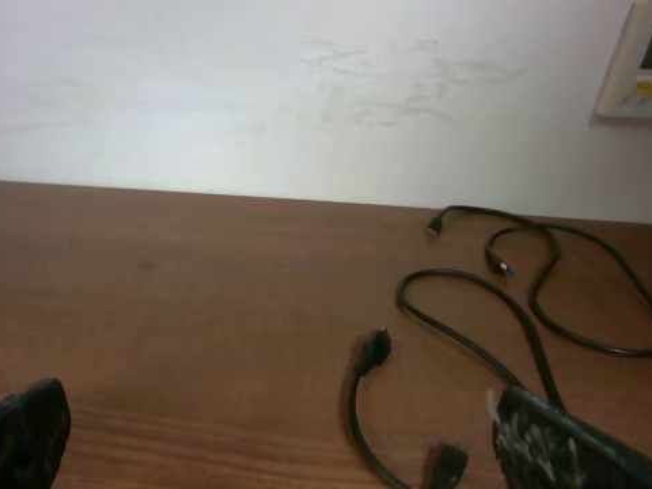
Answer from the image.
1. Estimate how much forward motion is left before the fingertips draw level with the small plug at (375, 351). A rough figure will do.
22 centimetres along the approach axis.
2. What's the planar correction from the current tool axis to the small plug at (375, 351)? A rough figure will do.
Move 7 centimetres right and 16 centimetres down.
